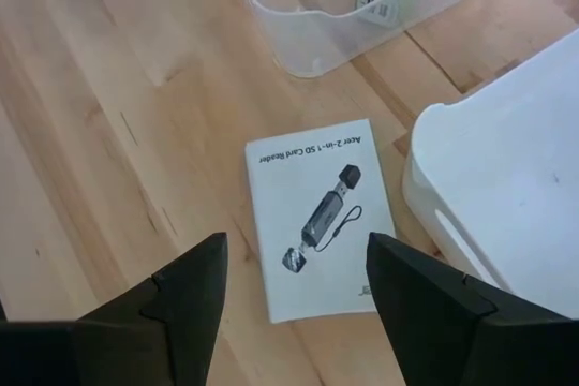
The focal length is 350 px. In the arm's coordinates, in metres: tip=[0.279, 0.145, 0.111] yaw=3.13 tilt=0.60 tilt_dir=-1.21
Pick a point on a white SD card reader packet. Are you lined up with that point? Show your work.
White SD card reader packet: pixel (321, 218)
Spot straight below the gripper: (330, 258)
Error right in the picture ~ -0.005 m
Error up in the picture ~ 0.025 m
Picture right, in the arm's axes = (cos(yaw), sin(yaw)) = (cos(3.13), sin(3.13)) = (-1.000, 0.012)
Picture up, in the arm's axes = (-sin(yaw), cos(yaw)) = (-0.012, -1.000)
Move = error right * picture right + error up * picture up = -0.005 * (-1.000, 0.012) + 0.025 * (-0.012, -1.000) = (0.005, -0.025) m
New position = tip + move = (0.279, 0.145) + (0.005, -0.025) = (0.284, 0.120) m
Length of the move = sqrt(0.005**2 + (-0.025)**2) = 0.025 m
Lined up (within 0.02 m)? 0.025 >= 0.02, so no
